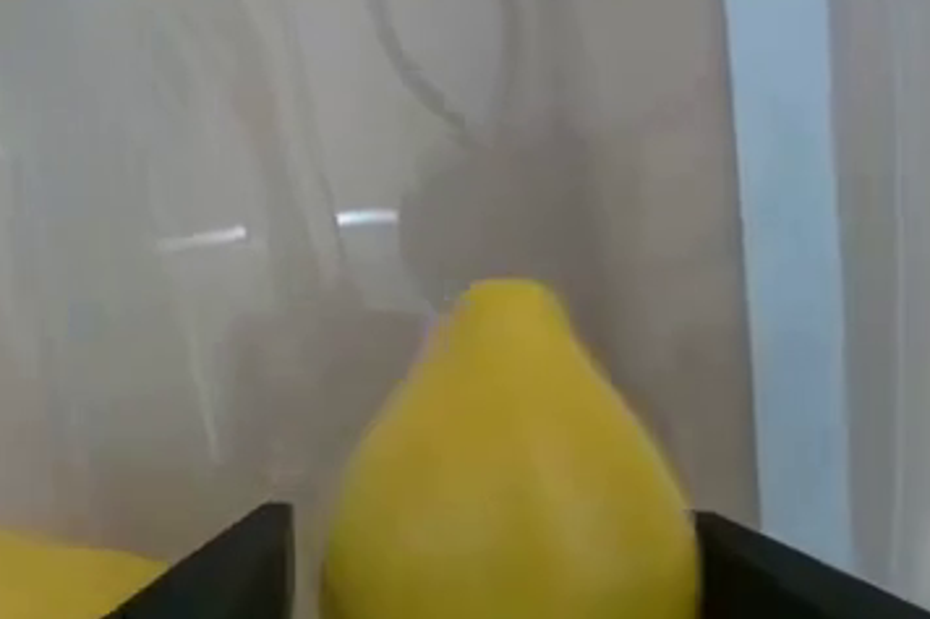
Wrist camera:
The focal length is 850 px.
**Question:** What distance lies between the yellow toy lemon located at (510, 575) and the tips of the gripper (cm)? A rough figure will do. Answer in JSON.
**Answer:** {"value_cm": 3}

